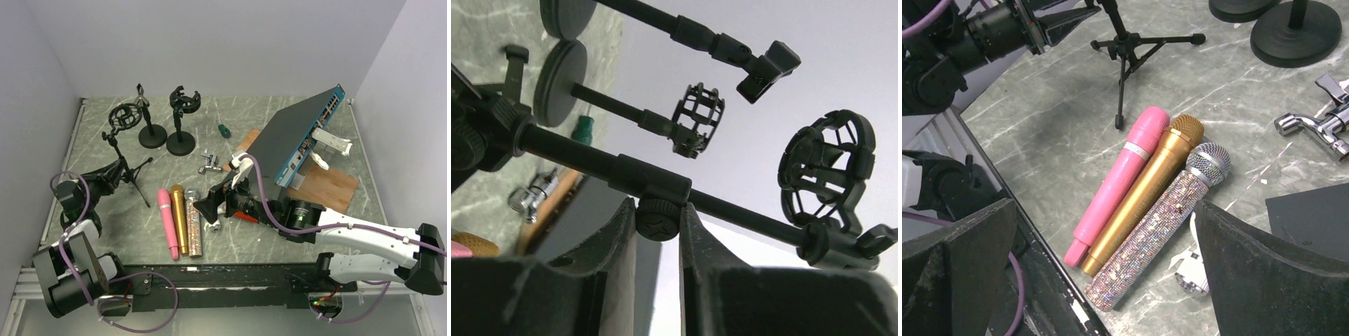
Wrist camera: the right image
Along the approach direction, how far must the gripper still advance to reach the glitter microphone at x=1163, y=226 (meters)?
about 0.089 m

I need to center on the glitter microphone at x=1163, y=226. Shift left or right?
right

